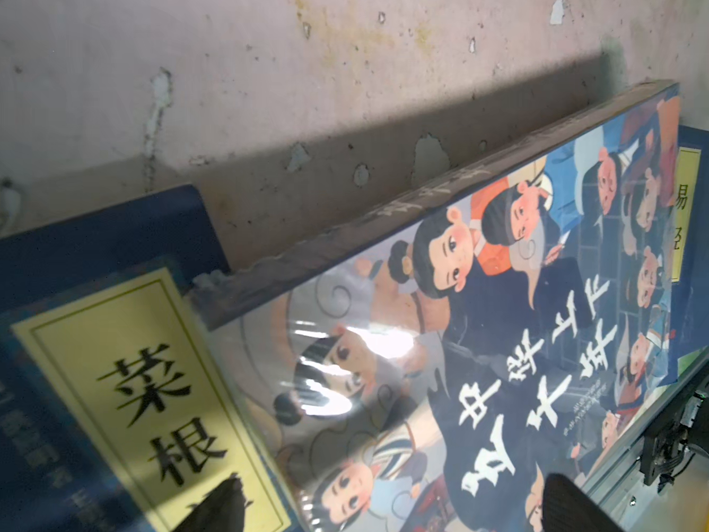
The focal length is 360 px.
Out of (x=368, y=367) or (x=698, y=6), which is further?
(x=698, y=6)

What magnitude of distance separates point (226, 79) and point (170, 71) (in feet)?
0.04

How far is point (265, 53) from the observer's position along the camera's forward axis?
0.351ft

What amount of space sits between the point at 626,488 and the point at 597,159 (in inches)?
14.24

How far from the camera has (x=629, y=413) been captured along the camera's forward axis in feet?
0.63

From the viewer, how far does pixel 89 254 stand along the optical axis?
84 millimetres

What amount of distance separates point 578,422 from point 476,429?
0.08 meters

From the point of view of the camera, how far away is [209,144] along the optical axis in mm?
104

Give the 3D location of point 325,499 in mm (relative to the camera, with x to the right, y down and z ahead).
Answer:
(-7, 58, 93)

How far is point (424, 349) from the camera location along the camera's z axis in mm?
105

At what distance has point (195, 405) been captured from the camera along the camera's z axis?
0.10 metres

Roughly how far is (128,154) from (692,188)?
0.34m

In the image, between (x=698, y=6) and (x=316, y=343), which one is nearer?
(x=316, y=343)

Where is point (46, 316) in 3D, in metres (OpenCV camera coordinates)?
(-0.064, 0.010, 0.082)

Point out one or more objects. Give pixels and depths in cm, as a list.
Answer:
- cartoon book [474,324]: 11.5 cm
- navy book [61,350]: 8.5 cm

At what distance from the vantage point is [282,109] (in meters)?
0.11

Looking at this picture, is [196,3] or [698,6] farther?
[698,6]

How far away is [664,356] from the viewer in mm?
205
